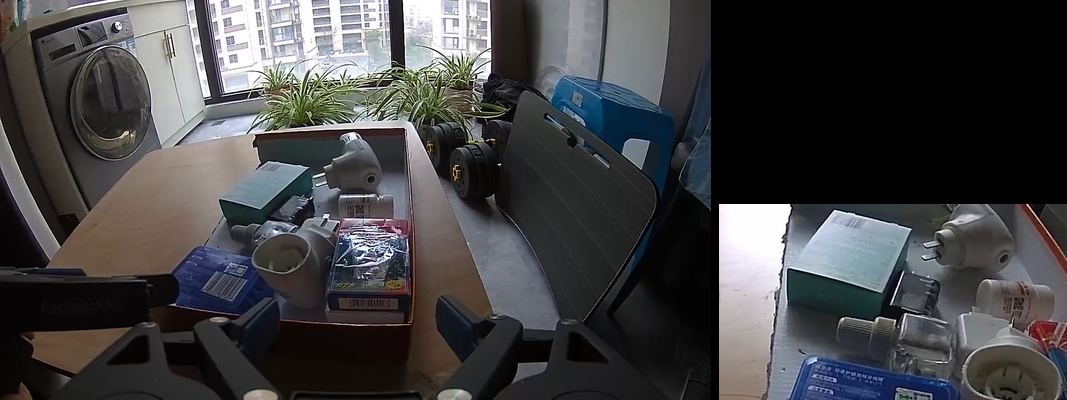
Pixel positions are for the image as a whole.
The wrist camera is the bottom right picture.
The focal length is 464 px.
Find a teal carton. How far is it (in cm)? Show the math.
Pixel: (850, 259)
Endpoints: (799, 253), (897, 277)
Size in the image = √((897 − 799)² + (277 − 253)²) = 101 px
True size ≈ 7.2 cm
Depth = focal length × true size ÷ size in the image = 464 × 7.2 ÷ 101 = 33.1 cm
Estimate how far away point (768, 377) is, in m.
0.283
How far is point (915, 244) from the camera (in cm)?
40.8
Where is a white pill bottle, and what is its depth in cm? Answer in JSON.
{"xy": [1014, 297], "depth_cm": 31.3}
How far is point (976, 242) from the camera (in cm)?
35.0
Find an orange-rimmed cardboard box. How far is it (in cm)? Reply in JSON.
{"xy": [1052, 263], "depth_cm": 34.8}
